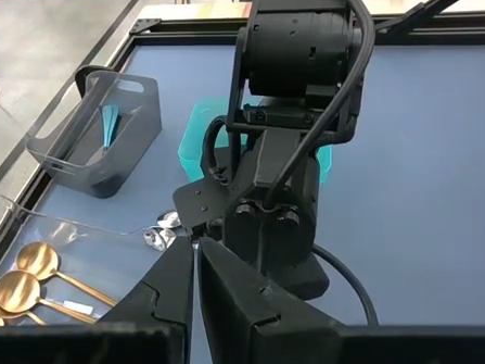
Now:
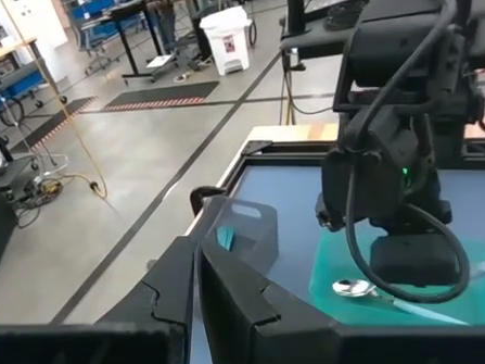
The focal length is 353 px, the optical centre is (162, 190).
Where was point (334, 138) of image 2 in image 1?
[221, 16]
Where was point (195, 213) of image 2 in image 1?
[82, 95]
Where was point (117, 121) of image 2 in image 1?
[2, 11]
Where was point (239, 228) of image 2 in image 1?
[123, 106]
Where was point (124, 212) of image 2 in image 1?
[19, 115]
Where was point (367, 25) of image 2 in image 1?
moved
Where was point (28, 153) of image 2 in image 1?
out of view
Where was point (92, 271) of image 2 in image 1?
out of view
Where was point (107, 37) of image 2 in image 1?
out of view
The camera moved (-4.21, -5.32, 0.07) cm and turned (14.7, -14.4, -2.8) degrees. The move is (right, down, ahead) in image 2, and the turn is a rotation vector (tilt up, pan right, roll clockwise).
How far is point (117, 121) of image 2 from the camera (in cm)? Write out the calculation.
Same point in image 1: (2, 11)
Lens distortion: small
Without the rotation = (2, 11) rotated by (-14.7, 14.4, 2.8) degrees = (114, 118)
Shift in x = 114 - 117 = -3 px, too small to triangulate
Depth by eye: about 394.3 cm
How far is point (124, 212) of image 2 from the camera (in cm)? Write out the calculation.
Same point in image 1: (19, 115)
Lens distortion: small
Without the rotation = (19, 115) rotated by (-14.7, 14.4, 2.8) degrees = (118, 205)
Shift in y = 205 - 212 = -7 px, too small to triangulate
Depth by eye: about 242.7 cm
